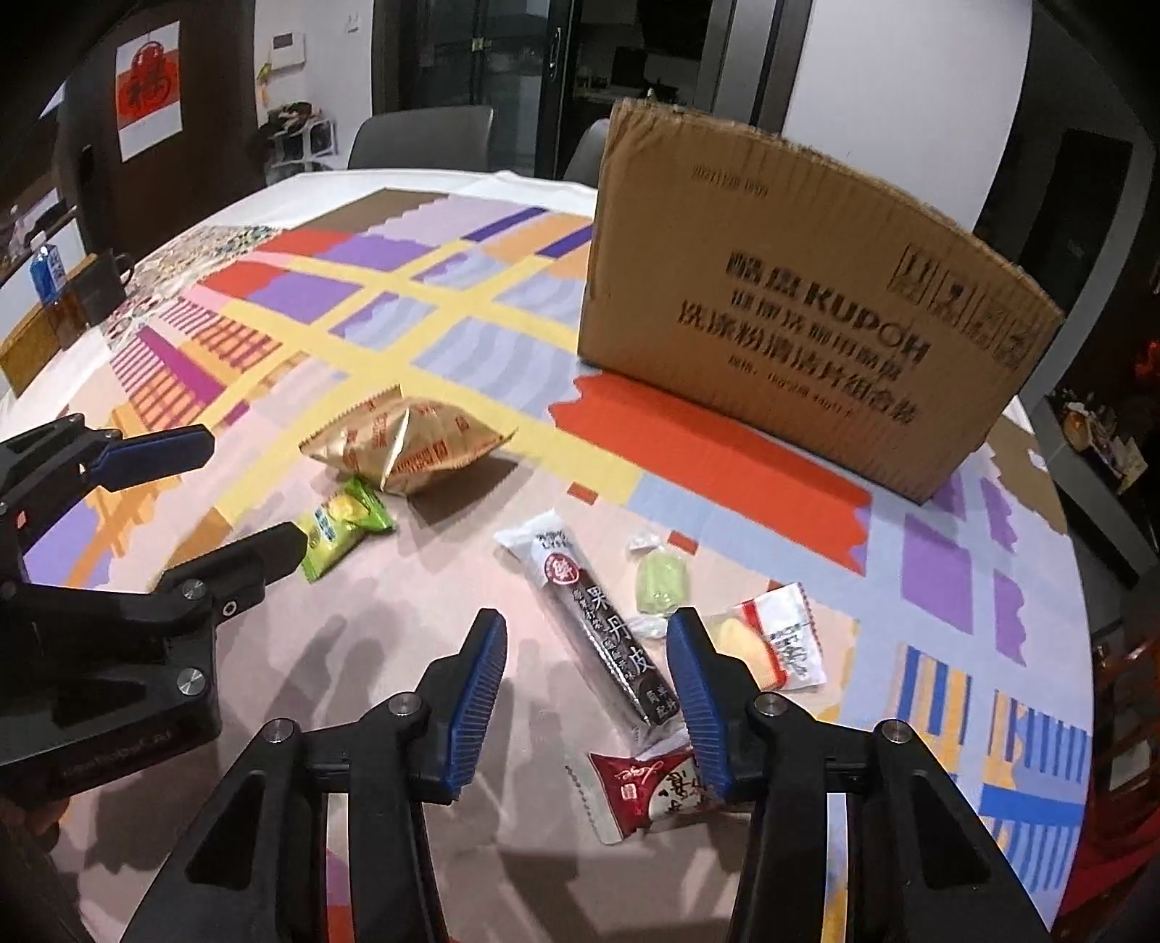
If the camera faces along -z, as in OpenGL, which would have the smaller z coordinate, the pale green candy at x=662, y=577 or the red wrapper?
the pale green candy

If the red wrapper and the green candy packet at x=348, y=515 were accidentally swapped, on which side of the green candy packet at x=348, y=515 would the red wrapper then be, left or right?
left

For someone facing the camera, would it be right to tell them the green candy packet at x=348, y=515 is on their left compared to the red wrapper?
no

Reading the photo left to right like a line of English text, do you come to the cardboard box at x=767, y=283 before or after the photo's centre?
after

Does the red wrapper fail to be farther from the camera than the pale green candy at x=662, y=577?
yes

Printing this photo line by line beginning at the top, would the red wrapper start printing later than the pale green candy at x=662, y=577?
yes

